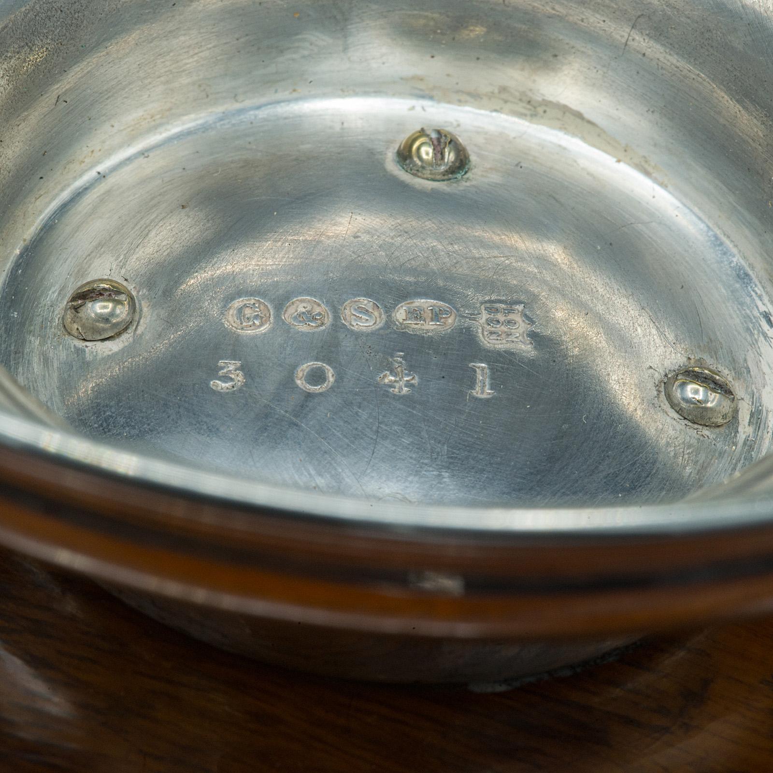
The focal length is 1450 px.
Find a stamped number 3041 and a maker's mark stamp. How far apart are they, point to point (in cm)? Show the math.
Stamped number 3041: at (328, 377), depth: about 9.9 cm
Maker's mark stamp: at (504, 325), depth: about 10.2 cm
Gap across the image: about 1.3 cm
Depth gap = 10.2 - 9.9 = 0.3 cm
Total distance = sqrt(gap across the image^2 + depth gap^2) = sqrt(1.3^2 + 0.3^2) = 1.3 cm
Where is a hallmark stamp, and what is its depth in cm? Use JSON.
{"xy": [424, 316], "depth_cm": 10.2}
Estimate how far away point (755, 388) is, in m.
0.10
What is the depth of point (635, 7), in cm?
11.1
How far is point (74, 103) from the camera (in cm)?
10.8
